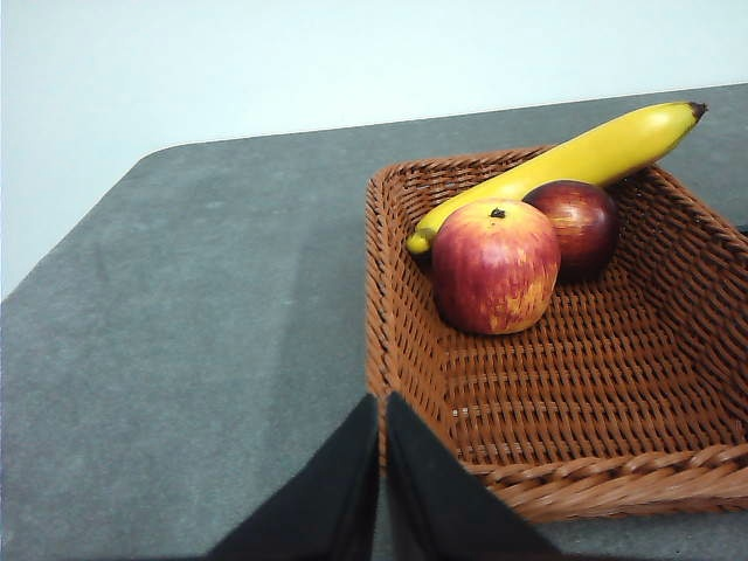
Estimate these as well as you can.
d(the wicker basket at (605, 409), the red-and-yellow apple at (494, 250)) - 9.3 centimeters
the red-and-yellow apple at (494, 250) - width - 6.5 centimeters
